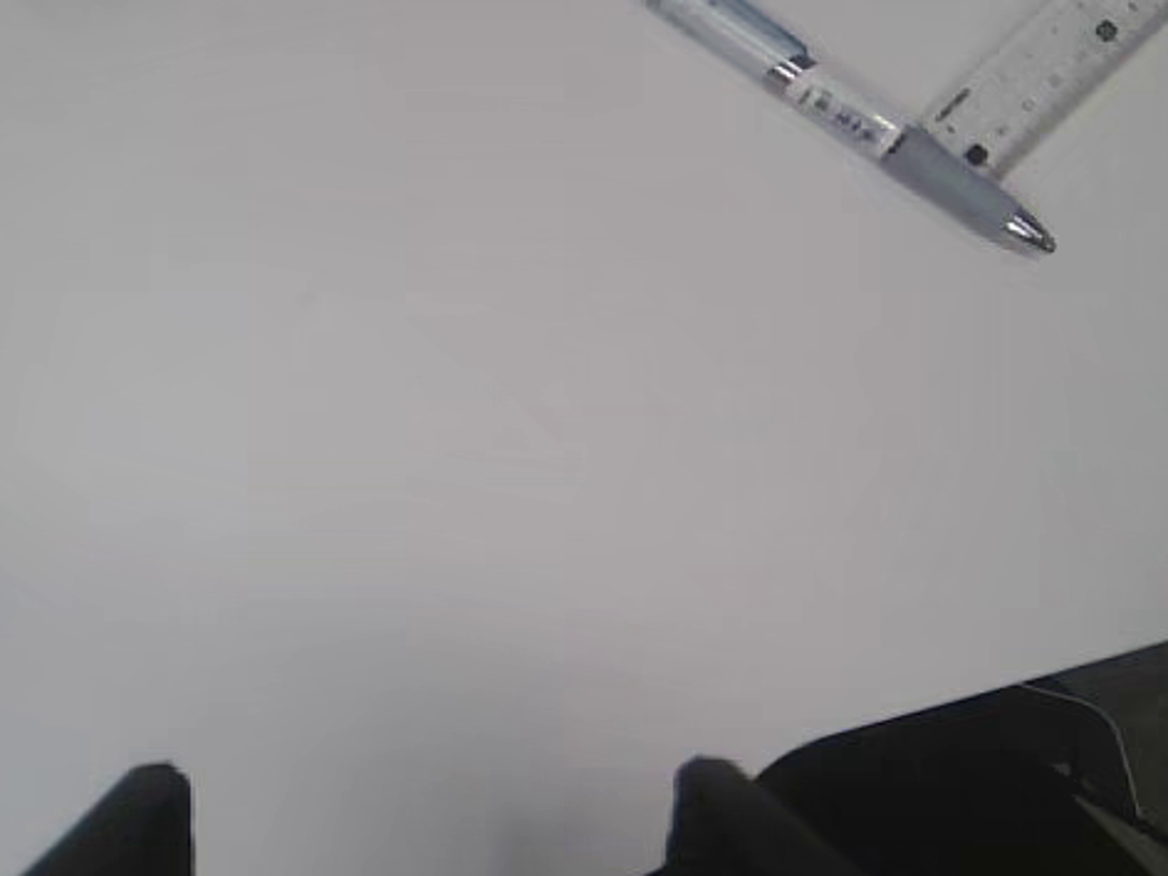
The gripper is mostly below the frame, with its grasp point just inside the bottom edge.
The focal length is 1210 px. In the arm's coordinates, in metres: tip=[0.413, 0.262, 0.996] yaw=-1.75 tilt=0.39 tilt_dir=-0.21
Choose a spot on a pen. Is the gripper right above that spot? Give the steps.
Pen: pixel (887, 142)
Going straight down, the gripper lands at: (407, 661)
Offset right in the picture ≈ 0.134 m
Offset up in the picture ≈ 0.149 m
Picture right, in the arm's axes = (cos(yaw), sin(yaw)) = (cos(-1.75), sin(-1.75)) = (-0.178, -0.984)
Picture up, in the arm's axes = (-sin(yaw), cos(yaw)) = (0.984, -0.178)
Move = offset right × picture right + offset up × picture up = 0.134 × (-0.178, -0.984) + 0.149 × (0.984, -0.178) = (0.123, -0.158) m
New position = tip + move = (0.413, 0.262) + (0.123, -0.158) = (0.536, 0.104) m
Distance to move = √(0.123² + (-0.158)²) = 0.200 m
Lined up (within 0.02 m)? 0.200 ≥ 0.02, so no
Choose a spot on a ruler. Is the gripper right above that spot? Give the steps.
Ruler: pixel (1095, 23)
Going straight down, the gripper lands at: (407, 661)
Offset right in the picture ≈ 0.195 m
Offset up in the picture ≈ 0.187 m
Picture right, in the arm's axes = (cos(yaw), sin(yaw)) = (cos(-1.75), sin(-1.75)) = (-0.178, -0.984)
Picture up, in the arm's axes = (-sin(yaw), cos(yaw)) = (0.984, -0.178)
Move = offset right × picture right + offset up × picture up = 0.195 × (-0.178, -0.984) + 0.187 × (0.984, -0.178) = (0.149, -0.225) m
New position = tip + move = (0.413, 0.262) + (0.149, -0.225) = (0.562, 0.037) m
Distance to move = √(0.149² + (-0.225)²) = 0.270 m
Lined up (within 0.02 m)? 0.270 ≥ 0.02, so no
